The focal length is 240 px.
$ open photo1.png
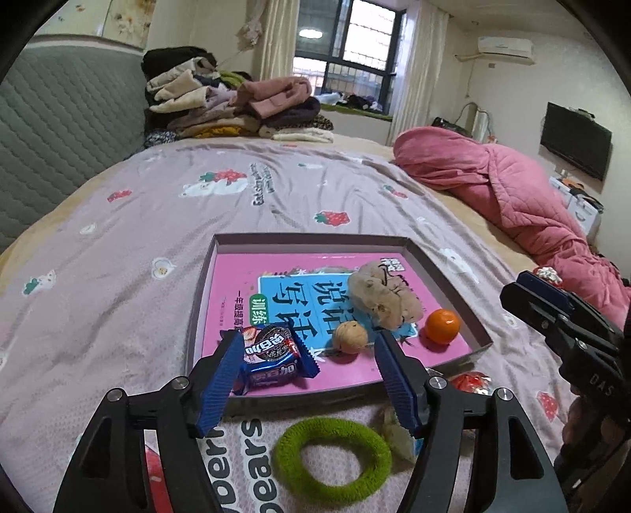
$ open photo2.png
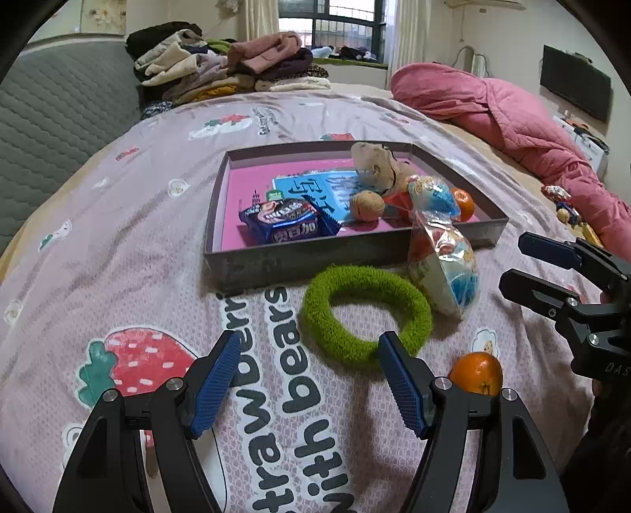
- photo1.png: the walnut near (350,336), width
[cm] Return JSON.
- {"result_cm": 3.2}
